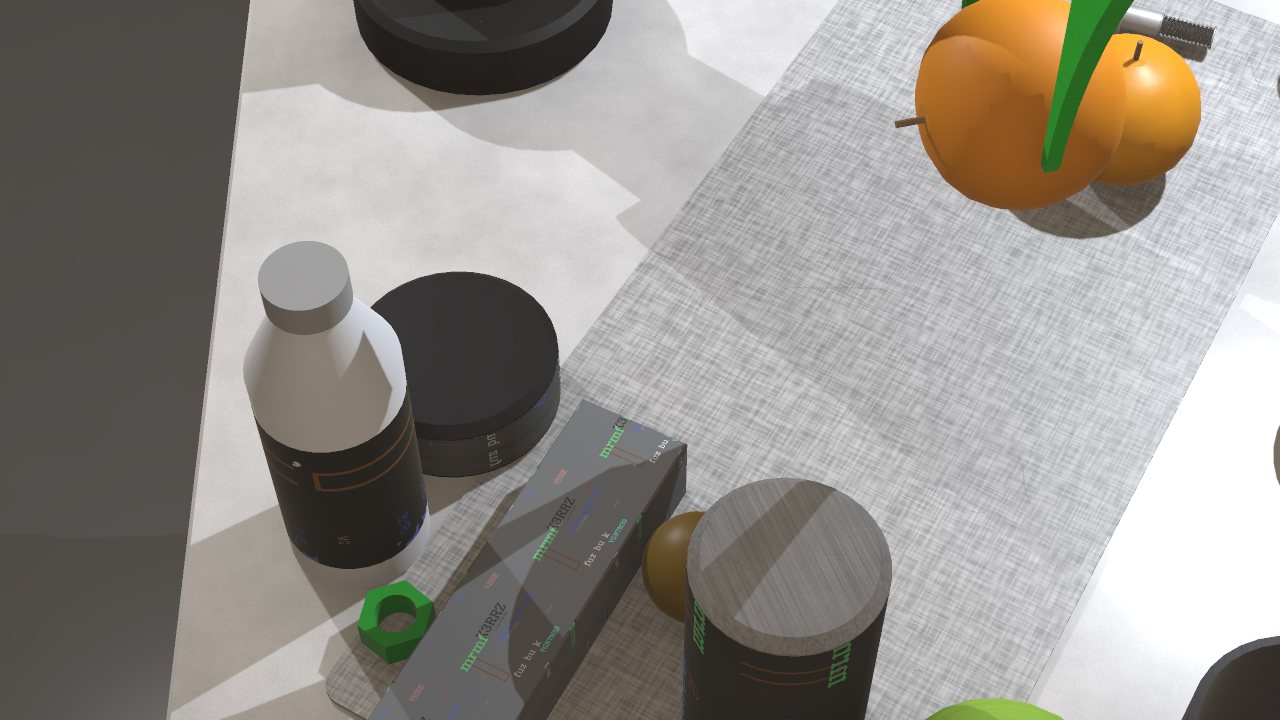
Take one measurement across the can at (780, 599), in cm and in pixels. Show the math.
True size ≈ 6.4 cm
Opposite edges: (685, 597), (886, 603)
Size in the image = √((886 − 685)² + (603 − 597)²) = 201 px
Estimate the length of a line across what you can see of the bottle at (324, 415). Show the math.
True size ≈ 5.4 cm
Opposite edges: (258, 428), (409, 400)
Size in the image = √((409 − 258)² + (428 − 400)²) = 154 px
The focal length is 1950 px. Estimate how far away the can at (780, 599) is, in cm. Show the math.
Depth = focal length × true size / size in the image = 1950 × 6.4 / 201 = 62.1 cm
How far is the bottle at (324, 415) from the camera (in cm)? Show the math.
Depth = focal length × true size / size in the image = 1950 × 5.4 / 154 = 68.4 cm
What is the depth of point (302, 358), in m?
0.656
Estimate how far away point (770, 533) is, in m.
0.628
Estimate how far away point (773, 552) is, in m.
0.623
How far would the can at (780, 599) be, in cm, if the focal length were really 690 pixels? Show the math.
Depth = focal length × true size / size in the image = 690 × 6.4 / 201 = 22.0 cm
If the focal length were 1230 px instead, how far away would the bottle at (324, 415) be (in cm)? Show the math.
Depth = focal length × true size / size in the image = 1230 × 5.4 / 154 = 43.1 cm
